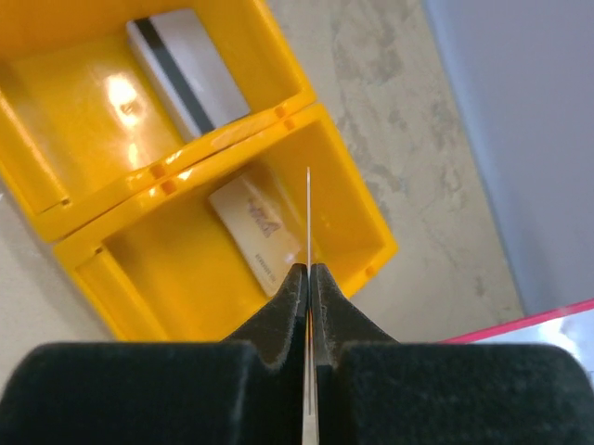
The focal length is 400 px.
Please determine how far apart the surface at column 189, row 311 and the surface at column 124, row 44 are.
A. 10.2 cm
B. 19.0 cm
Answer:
B
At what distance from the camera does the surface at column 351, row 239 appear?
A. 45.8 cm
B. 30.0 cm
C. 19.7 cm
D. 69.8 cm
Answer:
B
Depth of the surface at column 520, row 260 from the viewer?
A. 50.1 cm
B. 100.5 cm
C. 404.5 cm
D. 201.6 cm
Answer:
A
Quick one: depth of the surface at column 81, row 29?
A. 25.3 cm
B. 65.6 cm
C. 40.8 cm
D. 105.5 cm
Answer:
A
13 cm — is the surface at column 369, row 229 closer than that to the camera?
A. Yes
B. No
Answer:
B
